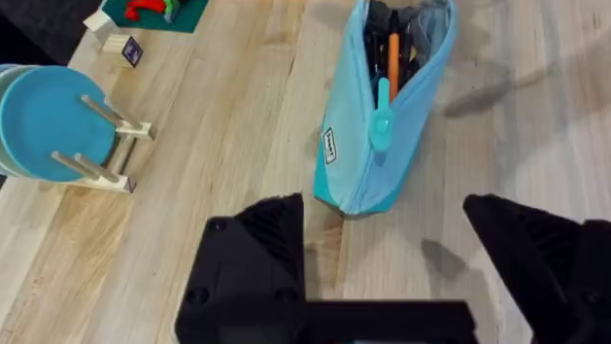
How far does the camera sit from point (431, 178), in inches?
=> 13.8 inches.
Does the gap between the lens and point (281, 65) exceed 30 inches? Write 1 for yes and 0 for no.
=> 0
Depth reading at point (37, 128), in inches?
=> 13.2 inches.
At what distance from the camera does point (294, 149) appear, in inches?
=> 15.2 inches.
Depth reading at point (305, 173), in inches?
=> 14.6 inches.
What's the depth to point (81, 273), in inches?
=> 14.2 inches.
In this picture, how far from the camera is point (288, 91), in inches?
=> 16.4 inches.
